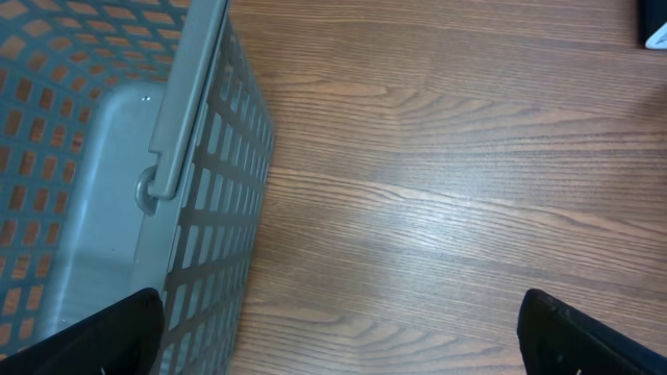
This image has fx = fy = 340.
1. How far forward must the end effector still travel before its fingertips draw even with the grey basket at 136,147? Round it. Write numbers in words.
Thirty-five centimetres
2. left shift needed to align gripper with the grey basket at 136,147? Yes or no?
Yes
